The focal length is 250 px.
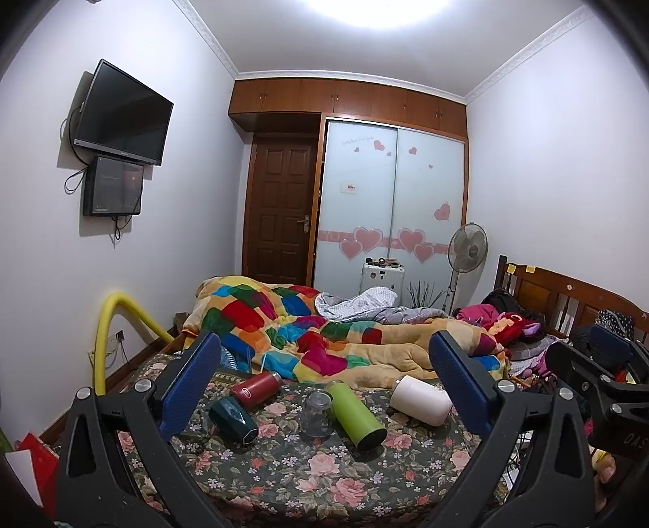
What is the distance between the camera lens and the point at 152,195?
1.315m

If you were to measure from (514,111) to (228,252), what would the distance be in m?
3.290

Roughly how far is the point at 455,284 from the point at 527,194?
41.37 inches

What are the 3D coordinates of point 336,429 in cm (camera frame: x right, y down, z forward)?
(2.3, 34.8, 43.6)

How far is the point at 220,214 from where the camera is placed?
2.490m

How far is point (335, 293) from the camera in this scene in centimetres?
247.0

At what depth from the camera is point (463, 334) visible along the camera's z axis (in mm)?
842

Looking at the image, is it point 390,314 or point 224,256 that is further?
point 224,256

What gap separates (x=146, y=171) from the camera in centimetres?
120.6

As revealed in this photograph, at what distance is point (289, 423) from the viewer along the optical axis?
0.445 meters

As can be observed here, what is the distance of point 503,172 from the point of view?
1573 millimetres

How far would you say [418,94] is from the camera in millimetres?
2082

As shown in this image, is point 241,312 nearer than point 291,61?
Yes

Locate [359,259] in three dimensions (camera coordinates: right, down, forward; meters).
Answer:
(0.336, -0.026, 2.415)

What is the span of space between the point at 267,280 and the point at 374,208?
160.7cm

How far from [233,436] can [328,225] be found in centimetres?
214.9
